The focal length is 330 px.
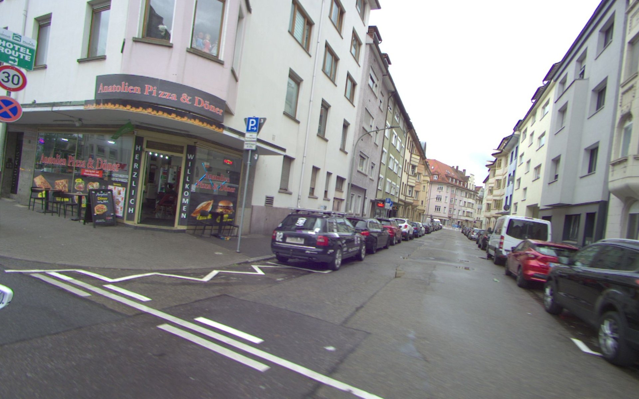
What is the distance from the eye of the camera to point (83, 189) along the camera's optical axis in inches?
416

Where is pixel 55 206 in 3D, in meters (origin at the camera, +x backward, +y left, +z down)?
(-11.35, 9.16, -0.05)

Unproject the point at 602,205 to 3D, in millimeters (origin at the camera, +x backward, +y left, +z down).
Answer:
(-15634, -13397, -146)

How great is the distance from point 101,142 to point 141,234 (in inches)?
247

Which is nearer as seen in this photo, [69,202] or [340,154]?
[69,202]

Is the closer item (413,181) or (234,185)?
(234,185)

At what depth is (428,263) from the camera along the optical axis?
495 inches

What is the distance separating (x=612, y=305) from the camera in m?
4.83

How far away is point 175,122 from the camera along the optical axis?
8.33m

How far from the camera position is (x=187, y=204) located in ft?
32.8

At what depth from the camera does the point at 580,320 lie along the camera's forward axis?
6.82 metres

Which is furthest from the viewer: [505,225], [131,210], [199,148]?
[505,225]

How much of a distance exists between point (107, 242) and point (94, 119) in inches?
160

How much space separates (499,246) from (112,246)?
585 inches

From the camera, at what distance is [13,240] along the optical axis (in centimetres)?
701

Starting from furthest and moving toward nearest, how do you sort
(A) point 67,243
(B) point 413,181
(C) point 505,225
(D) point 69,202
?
(B) point 413,181 → (C) point 505,225 → (D) point 69,202 → (A) point 67,243

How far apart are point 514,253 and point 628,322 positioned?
8.00 meters

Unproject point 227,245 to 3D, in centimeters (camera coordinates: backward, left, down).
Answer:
(-986, 280, 106)

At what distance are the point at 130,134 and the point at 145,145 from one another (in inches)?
20.4

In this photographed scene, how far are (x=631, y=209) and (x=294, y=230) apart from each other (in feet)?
48.4

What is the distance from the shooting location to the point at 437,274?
10.2 meters

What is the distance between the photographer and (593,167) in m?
18.4

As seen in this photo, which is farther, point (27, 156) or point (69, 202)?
point (27, 156)
